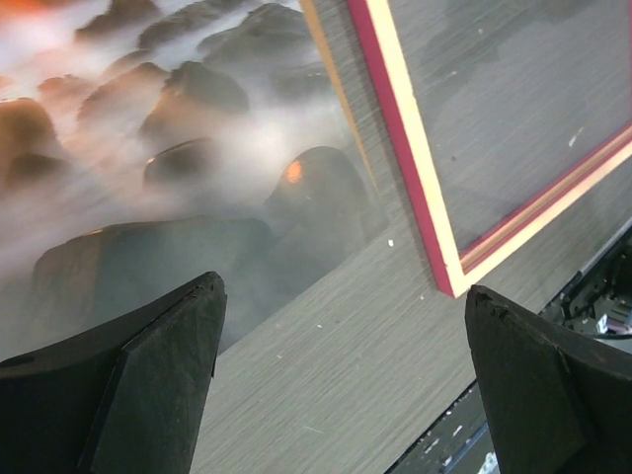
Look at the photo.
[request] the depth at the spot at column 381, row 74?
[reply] 0.272 m.
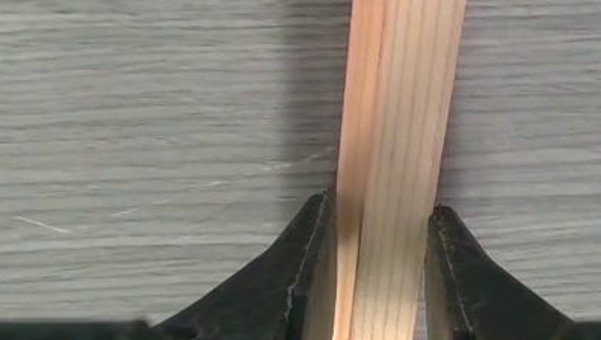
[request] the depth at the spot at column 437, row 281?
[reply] 0.117 m.
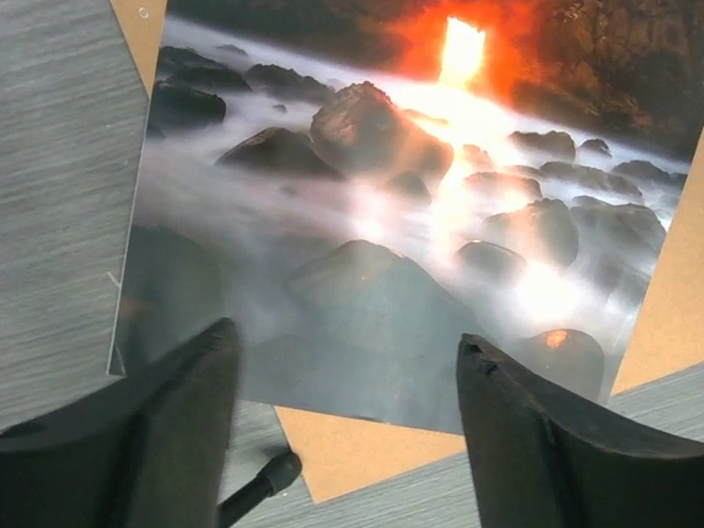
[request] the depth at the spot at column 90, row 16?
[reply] 0.260 m.
